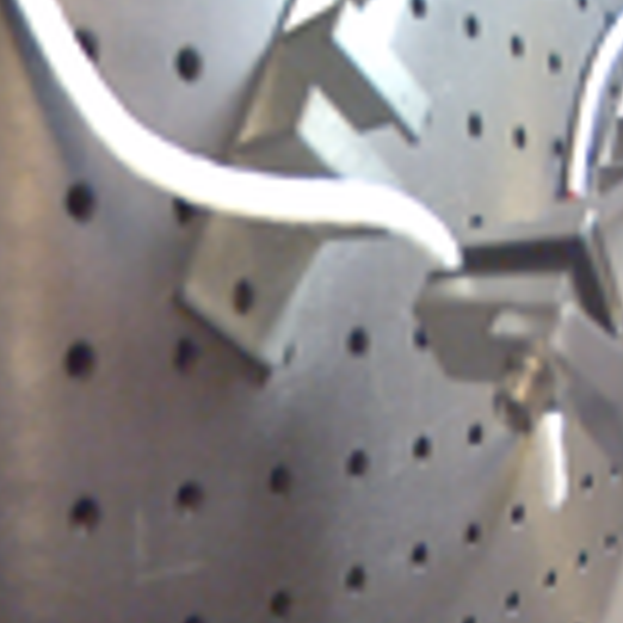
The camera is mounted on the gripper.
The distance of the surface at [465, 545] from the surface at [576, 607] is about 84 mm.
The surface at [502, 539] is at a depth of 207 mm.
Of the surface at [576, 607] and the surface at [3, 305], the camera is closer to the surface at [3, 305].
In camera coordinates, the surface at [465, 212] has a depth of 192 mm.
